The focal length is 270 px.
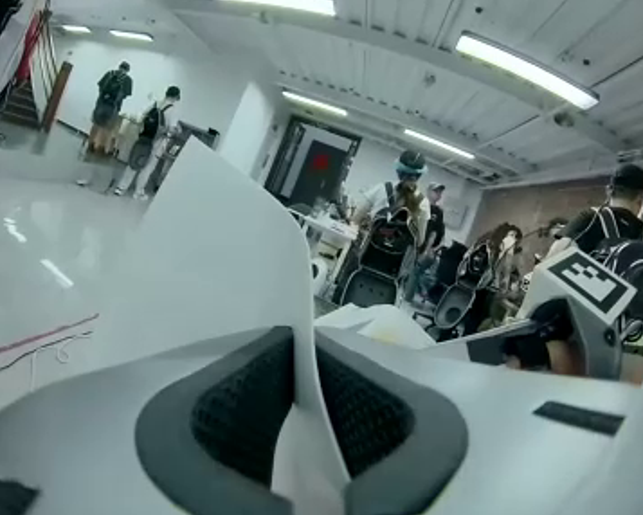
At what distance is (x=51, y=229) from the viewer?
1.671m

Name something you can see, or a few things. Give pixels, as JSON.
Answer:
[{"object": "cloth", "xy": [233, 251]}]

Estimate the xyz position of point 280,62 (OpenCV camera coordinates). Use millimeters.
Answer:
(-672, -3381, 3899)

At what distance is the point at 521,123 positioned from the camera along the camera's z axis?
2931 mm

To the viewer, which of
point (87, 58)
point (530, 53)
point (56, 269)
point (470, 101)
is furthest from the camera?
point (87, 58)

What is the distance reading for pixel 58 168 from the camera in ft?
7.991

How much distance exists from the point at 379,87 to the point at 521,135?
7.441 ft

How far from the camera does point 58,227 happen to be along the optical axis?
1.751m

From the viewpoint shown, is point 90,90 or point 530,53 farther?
point 90,90

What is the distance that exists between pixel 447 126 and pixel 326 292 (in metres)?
3.538

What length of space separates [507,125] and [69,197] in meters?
5.738

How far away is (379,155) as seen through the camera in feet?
18.833

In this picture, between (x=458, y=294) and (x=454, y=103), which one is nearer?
(x=458, y=294)

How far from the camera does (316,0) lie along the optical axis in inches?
60.77

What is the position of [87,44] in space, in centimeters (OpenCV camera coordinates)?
(-532.1, -458.0, 357.2)

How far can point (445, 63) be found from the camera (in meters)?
2.246

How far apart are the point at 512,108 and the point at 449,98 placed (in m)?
0.858

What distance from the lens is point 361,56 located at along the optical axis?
2919 mm
